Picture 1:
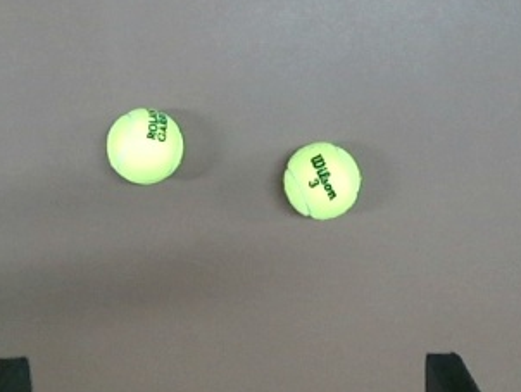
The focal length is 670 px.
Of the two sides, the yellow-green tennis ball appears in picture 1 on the left.
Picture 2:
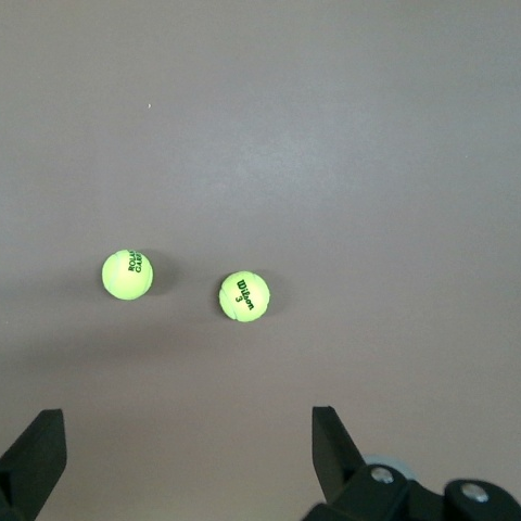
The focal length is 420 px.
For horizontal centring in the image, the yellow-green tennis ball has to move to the right.
